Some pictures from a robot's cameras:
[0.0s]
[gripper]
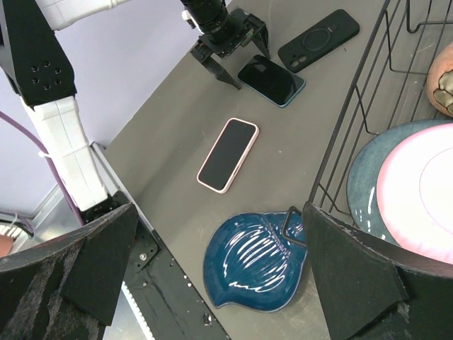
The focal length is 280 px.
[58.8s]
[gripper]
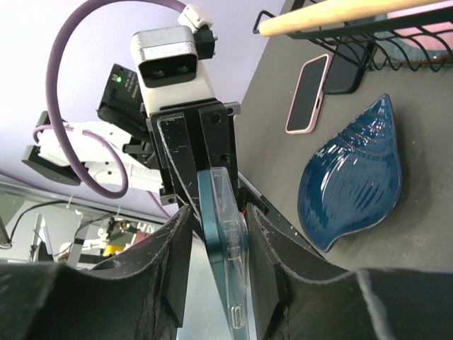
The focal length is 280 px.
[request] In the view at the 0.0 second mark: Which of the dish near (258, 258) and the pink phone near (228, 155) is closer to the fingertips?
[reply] The dish.
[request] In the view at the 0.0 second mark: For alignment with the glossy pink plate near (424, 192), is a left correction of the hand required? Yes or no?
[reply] No.
